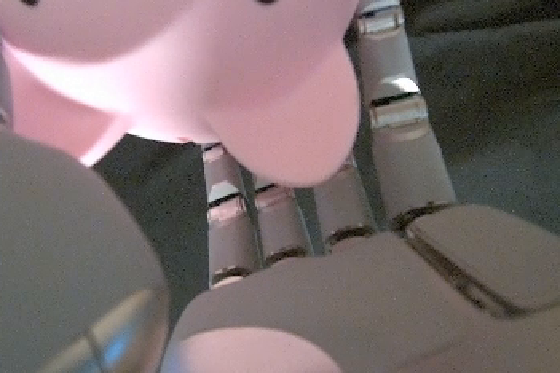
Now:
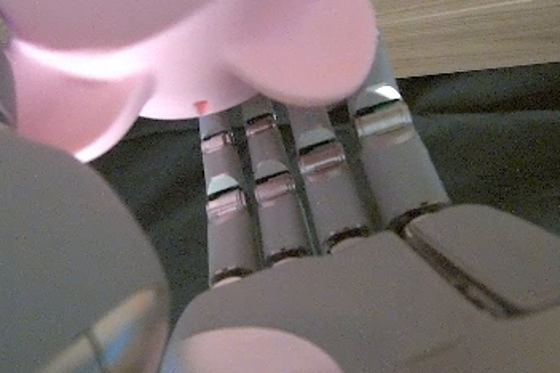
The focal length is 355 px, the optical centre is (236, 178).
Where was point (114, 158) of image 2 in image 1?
hidden
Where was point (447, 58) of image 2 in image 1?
out of view
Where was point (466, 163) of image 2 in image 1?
[460, 78]
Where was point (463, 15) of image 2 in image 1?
out of view
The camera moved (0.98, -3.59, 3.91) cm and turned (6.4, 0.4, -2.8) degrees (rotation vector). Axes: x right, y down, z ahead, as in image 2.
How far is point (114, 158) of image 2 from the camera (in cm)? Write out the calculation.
Same point in image 1: hidden, so can't triangulate
Estimated depth ≈ 65.2 cm
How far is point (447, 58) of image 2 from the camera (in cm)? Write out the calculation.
Same point in image 1: out of view, so can't triangulate
Estimated depth ≈ 39.9 cm
